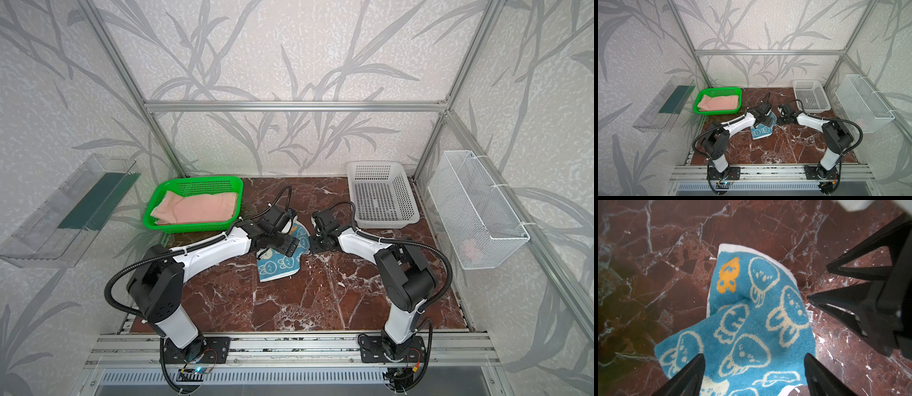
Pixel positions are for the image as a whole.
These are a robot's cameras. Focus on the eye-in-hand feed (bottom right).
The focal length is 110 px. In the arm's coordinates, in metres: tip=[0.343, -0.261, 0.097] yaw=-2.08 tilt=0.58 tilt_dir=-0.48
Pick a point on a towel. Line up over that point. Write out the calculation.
Towel: pixel (751, 327)
Where the gripper would land: (754, 350)
Error right in the image ≈ -0.003 m
Error up in the image ≈ 0.022 m
Image right, in the arm's axes = (cos(yaw), sin(yaw)) = (cos(-2.08), sin(-2.08)) = (-0.487, -0.873)
Image up, in the arm's axes = (-sin(yaw), cos(yaw)) = (0.873, -0.487)
Move = error right × image right + error up × image up = -0.003 × (-0.487, -0.873) + 0.022 × (0.873, -0.487) = (0.021, -0.008) m
Goal = tip + move = (0.343, -0.261) + (0.021, -0.008) = (0.364, -0.269) m
Distance to move = √(0.021² + (-0.008)²) = 0.022 m
Lined up to begin with (within 0.02 m)? 0.022 ≥ 0.02, so no
